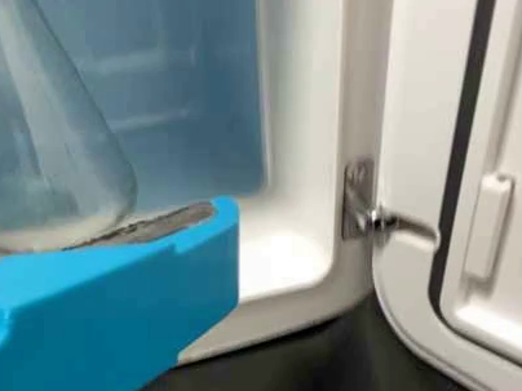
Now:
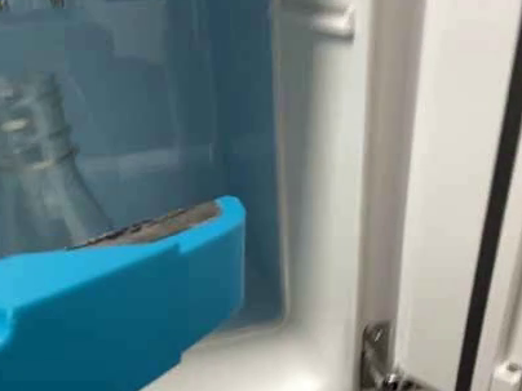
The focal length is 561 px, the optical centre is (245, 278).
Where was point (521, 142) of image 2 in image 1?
out of view
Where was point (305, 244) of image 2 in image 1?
[285, 91]
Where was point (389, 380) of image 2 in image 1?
[372, 217]
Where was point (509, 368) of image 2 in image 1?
[498, 178]
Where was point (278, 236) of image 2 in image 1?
[259, 96]
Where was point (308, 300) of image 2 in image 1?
[289, 158]
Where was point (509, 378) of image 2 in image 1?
[498, 188]
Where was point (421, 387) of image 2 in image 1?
[405, 223]
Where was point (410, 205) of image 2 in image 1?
out of view
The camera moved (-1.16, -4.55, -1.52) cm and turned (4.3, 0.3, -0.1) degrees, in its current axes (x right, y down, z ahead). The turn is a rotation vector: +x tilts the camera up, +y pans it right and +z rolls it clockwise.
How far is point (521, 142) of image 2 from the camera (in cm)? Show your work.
In image 1: out of view, so can't triangulate
Estimated depth ≈ 15.3 cm
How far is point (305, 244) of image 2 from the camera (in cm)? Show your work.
In image 1: (285, 91)
Lens distortion: small
Corrected for the turn = (285, 91) rotated by (-4.3, -0.3, 0.1) degrees = (281, 137)
Disparity in y = 137 - 244 = -107 px
Pixels from centre = 137 - 278 = -141 px
Depth = (focal length * move down - pixels from centre * move ahead) / disparity = (561 * (-4.55) - (-141) * (-1.52)) / (-107) = (-2552.55 - 214.32) / (-107) = -2766.87 / (-107) = 25.9 cm
